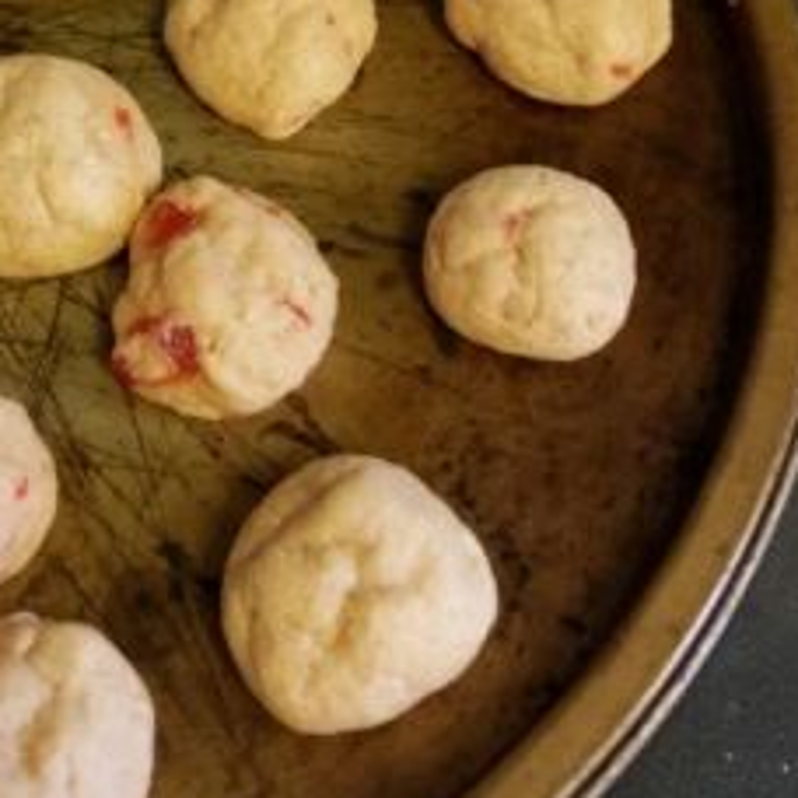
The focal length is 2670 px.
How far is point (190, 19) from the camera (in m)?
0.383
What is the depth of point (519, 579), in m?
0.331
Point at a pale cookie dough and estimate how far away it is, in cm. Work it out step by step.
Location: (355, 596)
Endpoints: (271, 712), (428, 488)
Apparent span = sqrt((428 - 271)^2 + (712 - 488)^2) = 274 px
True span: about 3.3 cm
Depth = focal length * true span / apparent span = 2670 * 3.3 / 274 = 32.2 cm
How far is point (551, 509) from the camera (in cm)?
33.8
